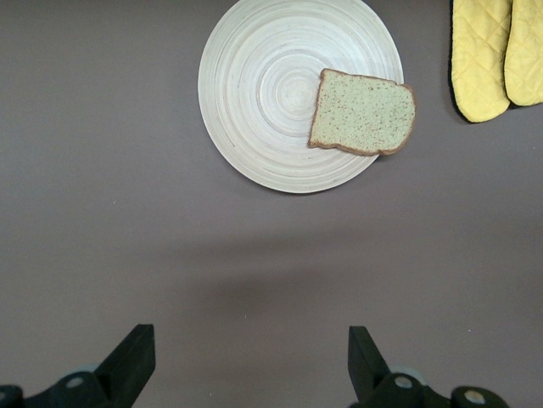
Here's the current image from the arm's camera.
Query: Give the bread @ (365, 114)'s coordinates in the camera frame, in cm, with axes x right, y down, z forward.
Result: 13.3, -13.6, 47.8
